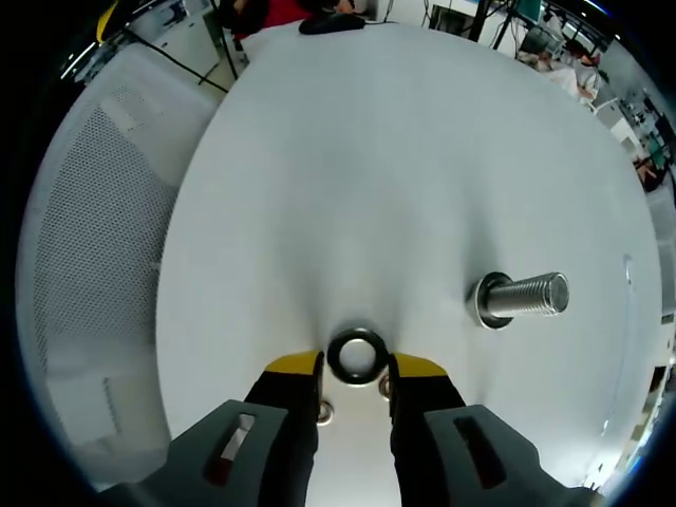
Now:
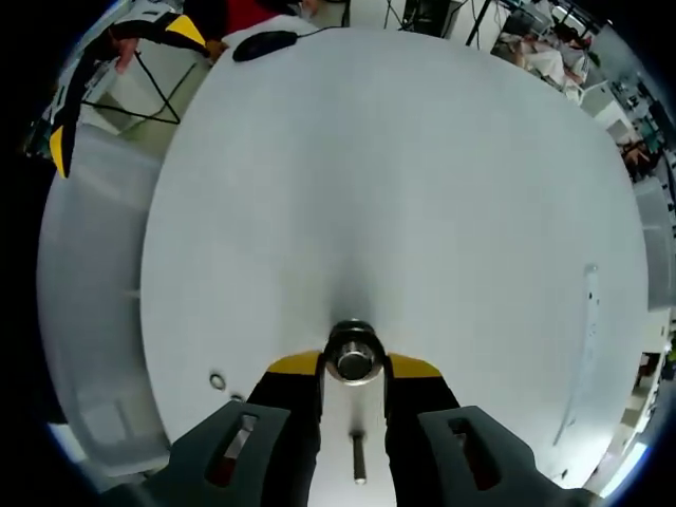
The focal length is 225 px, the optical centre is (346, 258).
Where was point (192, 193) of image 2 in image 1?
[267, 133]
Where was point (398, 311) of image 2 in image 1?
[520, 274]
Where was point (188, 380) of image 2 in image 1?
[231, 383]
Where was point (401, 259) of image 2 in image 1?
[517, 223]
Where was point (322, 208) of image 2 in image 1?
[442, 163]
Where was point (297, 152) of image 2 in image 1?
[402, 110]
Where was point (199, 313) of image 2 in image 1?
[268, 277]
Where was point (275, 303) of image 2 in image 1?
[398, 261]
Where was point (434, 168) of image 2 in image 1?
[521, 150]
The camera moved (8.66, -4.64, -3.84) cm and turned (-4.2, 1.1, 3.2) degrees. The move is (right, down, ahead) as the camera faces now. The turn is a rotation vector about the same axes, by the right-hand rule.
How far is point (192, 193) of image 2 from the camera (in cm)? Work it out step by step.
Same point in image 1: (267, 133)
Lens distortion: too large to triangulate
Depth ≈ 19.1 cm
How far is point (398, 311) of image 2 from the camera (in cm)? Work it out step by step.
Same point in image 1: (520, 274)
Lens distortion: too large to triangulate
Depth ≈ 17.1 cm
